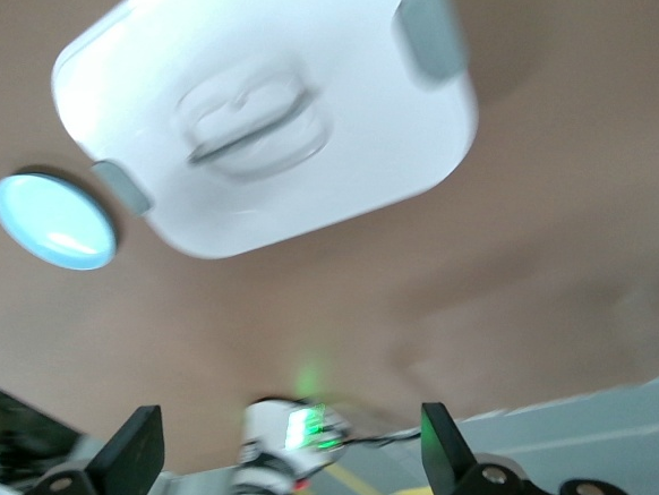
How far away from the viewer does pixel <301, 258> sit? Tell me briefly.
The camera sees pixel <301, 258> at a depth of 0.68 m.
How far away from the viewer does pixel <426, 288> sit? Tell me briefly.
The camera sees pixel <426, 288> at a depth of 0.68 m.
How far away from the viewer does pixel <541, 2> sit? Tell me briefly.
The camera sees pixel <541, 2> at a depth of 0.42 m.
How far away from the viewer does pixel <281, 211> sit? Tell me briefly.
The camera sees pixel <281, 211> at a depth of 0.42 m.
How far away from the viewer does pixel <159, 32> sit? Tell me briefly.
The camera sees pixel <159, 32> at a depth of 0.32 m.
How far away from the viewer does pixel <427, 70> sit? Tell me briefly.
The camera sees pixel <427, 70> at a depth of 0.32 m.
